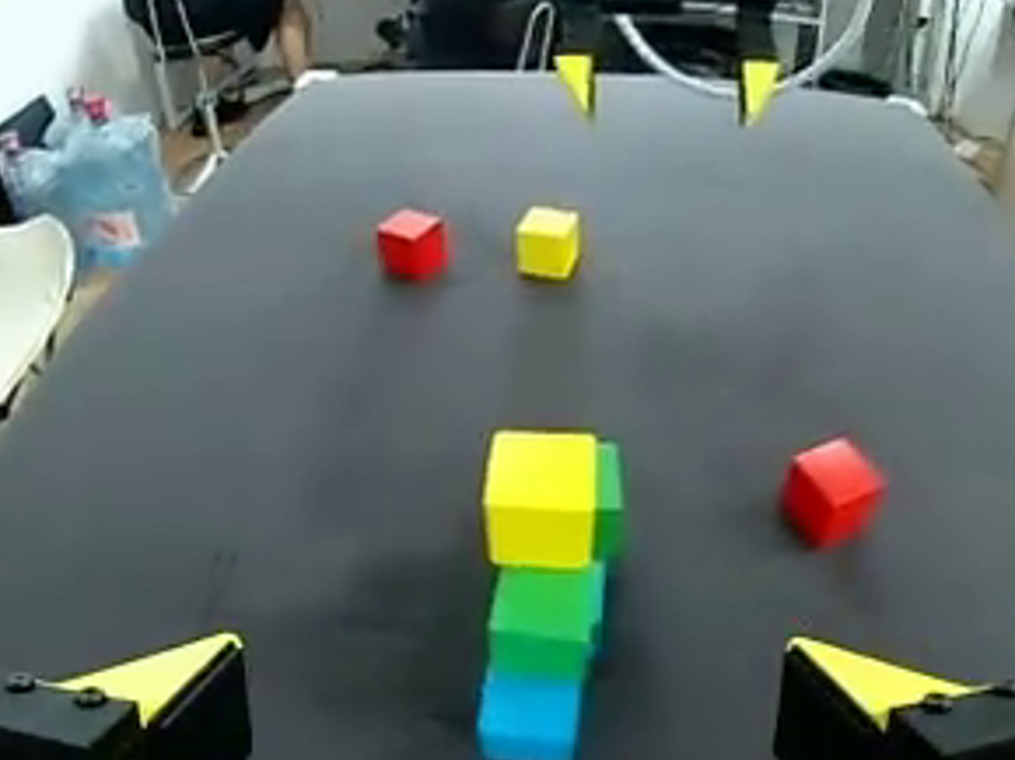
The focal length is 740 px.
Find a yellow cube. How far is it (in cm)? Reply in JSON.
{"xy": [540, 478], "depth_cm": 21.8}
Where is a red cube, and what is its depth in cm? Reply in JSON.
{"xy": [831, 502], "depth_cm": 27.6}
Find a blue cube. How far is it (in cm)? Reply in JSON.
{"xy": [526, 716], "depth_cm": 21.7}
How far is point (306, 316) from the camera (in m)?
0.429
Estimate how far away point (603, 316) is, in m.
0.420
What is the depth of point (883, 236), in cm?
48.3
